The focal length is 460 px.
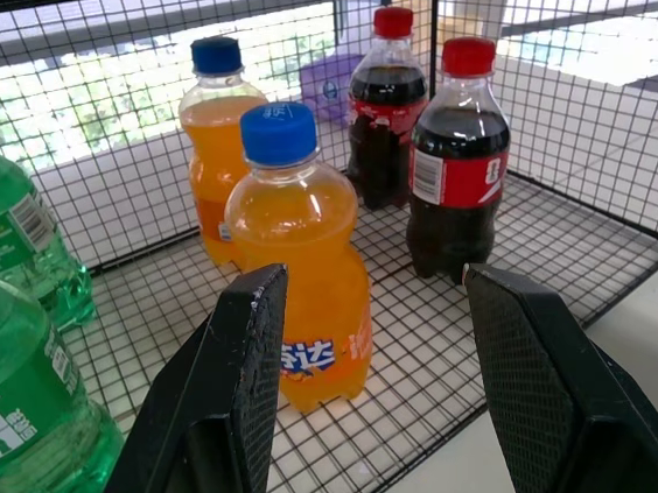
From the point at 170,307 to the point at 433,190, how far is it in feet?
0.640

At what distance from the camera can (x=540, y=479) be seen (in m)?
0.069

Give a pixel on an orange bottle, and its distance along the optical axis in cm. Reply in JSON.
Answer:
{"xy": [298, 252], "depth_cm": 18.9}

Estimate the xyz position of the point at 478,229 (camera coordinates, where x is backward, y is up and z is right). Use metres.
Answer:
(-0.296, 0.011, 0.096)

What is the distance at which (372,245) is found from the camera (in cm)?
36.4

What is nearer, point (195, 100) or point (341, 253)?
point (341, 253)

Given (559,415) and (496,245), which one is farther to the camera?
(496,245)

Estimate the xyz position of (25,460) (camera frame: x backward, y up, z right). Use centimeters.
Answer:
(-16.9, -7.9, -11.2)

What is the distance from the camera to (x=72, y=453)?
7.42 inches

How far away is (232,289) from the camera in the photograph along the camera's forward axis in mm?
80

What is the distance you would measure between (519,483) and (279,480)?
0.560 feet

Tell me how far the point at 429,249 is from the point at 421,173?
0.055 meters

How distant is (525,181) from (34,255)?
39.6 cm

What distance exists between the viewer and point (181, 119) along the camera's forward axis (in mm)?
287

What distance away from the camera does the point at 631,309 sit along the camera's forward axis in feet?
0.968

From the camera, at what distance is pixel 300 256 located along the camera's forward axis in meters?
0.191

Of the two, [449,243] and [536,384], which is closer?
[536,384]

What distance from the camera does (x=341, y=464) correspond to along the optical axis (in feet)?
0.742
